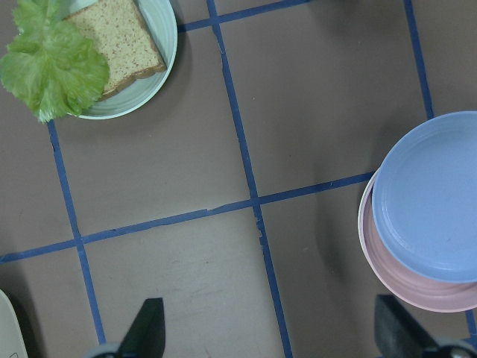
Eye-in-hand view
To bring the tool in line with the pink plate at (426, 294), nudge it right.
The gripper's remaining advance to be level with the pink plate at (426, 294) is 263 millimeters.
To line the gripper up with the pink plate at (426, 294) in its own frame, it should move 219 millimeters to the right and 115 millimeters down.
